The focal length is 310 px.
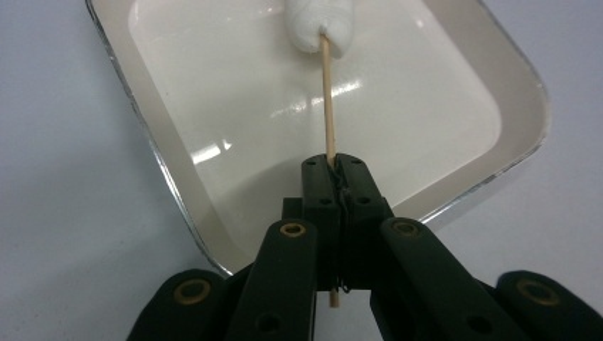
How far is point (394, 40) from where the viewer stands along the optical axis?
14.8cm

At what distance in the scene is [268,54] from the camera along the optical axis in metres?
0.14

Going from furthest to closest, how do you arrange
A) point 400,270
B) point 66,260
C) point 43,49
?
1. point 43,49
2. point 66,260
3. point 400,270

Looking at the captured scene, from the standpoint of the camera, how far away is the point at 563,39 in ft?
0.54

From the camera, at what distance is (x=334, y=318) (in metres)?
0.11

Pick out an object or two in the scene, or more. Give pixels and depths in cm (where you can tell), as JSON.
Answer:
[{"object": "tray", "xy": [167, 168]}, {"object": "skewer", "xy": [327, 100], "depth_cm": 10.2}]

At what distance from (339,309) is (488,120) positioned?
0.11 meters

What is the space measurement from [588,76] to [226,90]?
0.606 feet

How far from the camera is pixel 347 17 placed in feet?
0.37

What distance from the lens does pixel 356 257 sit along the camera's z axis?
76 mm

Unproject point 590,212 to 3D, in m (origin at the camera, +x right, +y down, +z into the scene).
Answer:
(0.130, 0.019, 0.138)

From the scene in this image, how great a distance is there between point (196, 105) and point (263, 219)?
54 millimetres

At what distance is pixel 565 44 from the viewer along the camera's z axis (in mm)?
165

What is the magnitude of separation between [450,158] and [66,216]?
0.500 feet

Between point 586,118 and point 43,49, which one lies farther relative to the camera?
point 586,118

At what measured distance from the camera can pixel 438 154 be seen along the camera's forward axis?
13.4cm

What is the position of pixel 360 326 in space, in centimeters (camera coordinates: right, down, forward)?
(2.1, 5.6, 11.2)
